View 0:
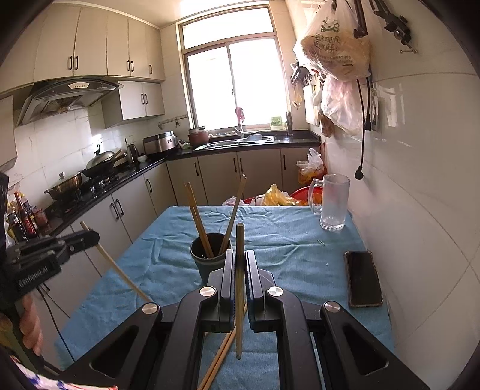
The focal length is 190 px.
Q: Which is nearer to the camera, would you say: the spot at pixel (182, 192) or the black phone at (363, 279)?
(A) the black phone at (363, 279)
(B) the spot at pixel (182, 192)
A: A
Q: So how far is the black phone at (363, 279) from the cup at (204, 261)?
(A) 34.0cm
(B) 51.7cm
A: A
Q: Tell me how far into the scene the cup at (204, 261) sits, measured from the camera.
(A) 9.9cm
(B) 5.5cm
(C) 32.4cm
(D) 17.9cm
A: C
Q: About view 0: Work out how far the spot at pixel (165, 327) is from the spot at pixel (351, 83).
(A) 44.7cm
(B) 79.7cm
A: B
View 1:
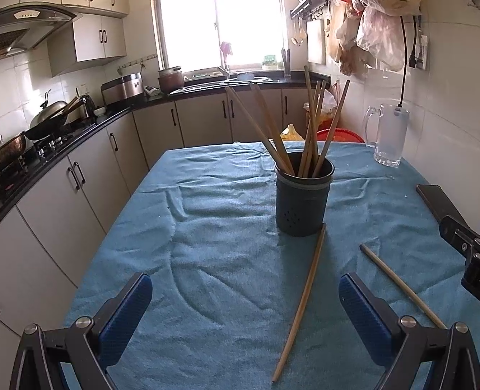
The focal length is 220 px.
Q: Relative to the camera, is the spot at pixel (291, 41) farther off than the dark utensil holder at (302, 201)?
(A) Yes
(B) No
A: A
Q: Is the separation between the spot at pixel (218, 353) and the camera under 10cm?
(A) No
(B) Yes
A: A
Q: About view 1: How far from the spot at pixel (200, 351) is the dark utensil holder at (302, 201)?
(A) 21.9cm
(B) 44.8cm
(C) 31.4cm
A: A
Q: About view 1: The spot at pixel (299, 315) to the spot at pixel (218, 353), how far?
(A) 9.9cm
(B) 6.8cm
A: A
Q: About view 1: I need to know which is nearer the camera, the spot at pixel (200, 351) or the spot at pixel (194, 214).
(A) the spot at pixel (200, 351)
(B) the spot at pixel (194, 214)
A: A
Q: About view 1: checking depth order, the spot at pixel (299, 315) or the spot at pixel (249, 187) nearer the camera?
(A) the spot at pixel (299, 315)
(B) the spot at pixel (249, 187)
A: A
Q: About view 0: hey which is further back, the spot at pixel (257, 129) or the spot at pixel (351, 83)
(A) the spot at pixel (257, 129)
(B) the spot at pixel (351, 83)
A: A
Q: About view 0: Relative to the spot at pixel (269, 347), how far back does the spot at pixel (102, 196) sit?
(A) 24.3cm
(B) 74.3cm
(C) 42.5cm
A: B
